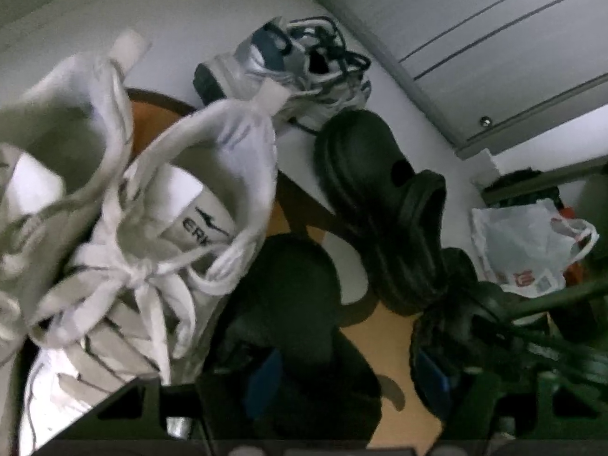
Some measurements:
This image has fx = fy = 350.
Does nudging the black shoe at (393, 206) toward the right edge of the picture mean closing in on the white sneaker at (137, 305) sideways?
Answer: no
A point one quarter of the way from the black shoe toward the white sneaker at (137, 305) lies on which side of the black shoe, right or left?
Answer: left
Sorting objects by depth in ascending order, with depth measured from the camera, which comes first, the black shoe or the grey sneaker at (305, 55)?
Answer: the grey sneaker
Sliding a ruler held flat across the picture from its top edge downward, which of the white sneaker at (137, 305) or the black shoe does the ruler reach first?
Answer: the black shoe
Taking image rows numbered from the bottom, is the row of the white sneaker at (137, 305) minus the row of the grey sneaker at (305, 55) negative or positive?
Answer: negative
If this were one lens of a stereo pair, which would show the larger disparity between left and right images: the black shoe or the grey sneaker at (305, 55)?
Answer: the grey sneaker
